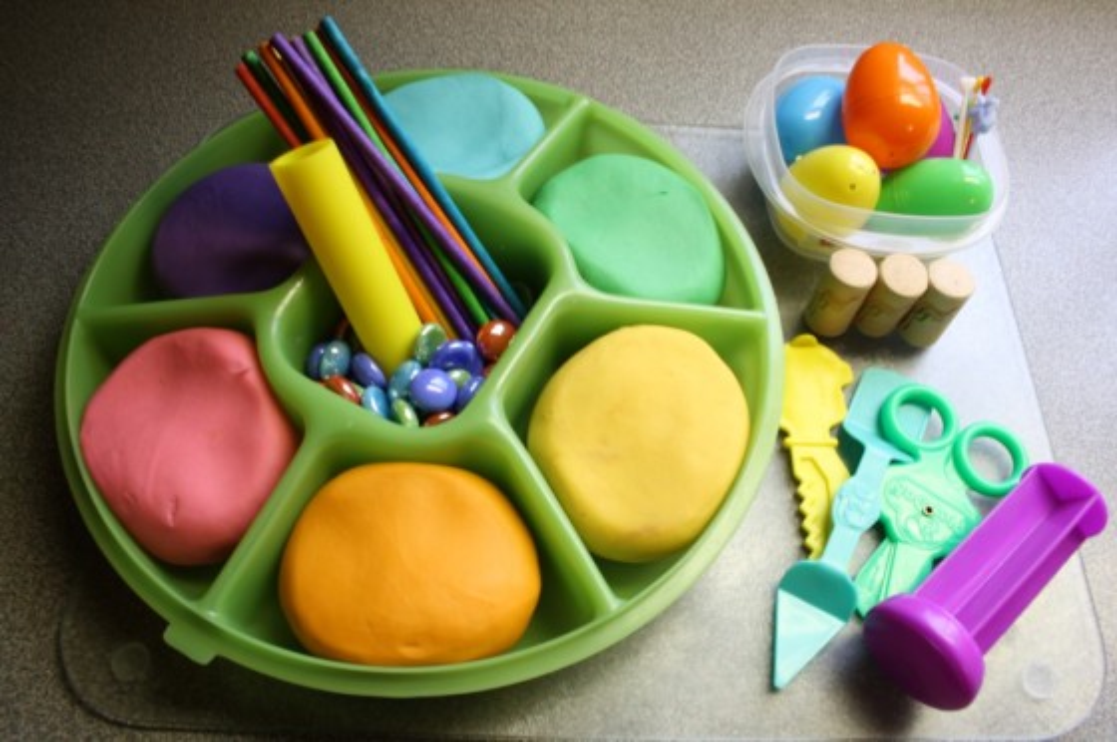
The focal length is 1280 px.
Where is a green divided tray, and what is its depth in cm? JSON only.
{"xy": [463, 441], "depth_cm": 57.4}
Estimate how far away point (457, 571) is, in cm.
53.7
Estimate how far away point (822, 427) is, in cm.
64.7
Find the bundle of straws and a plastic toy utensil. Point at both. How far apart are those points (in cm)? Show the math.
Bundle of straws: pixel (383, 176), depth ≈ 59.2 cm
Plastic toy utensil: pixel (852, 517), depth ≈ 61.8 cm
Offset in the image plane ≈ 27.4 cm
Depth offset = 61.8 - 59.2 = 2.6 cm
Total distance = sqrt(offset in the image plane^2 + depth offset^2) = sqrt(27.4^2 + 2.6^2) = 27.5 cm
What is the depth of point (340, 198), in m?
0.542
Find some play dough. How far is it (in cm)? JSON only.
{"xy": [409, 567], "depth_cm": 53.7}
